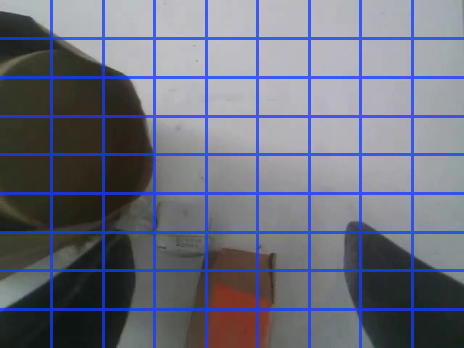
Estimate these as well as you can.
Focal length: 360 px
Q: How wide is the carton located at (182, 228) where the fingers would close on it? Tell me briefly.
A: Maybe 47 mm.
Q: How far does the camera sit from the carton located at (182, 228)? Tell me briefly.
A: Roughly 307 mm.
